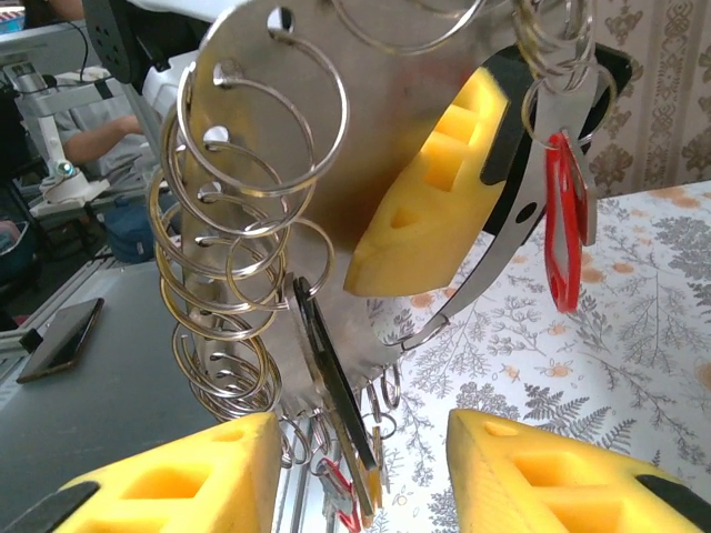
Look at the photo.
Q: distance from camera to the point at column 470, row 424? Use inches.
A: About 3.2 inches
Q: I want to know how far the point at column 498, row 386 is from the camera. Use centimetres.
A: About 41.1 centimetres
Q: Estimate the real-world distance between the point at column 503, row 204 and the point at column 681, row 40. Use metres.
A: About 0.684 metres
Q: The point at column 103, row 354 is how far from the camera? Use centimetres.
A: About 59.1 centimetres
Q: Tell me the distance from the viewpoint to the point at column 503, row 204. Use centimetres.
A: About 13.6 centimetres
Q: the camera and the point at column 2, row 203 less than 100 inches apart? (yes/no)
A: Yes
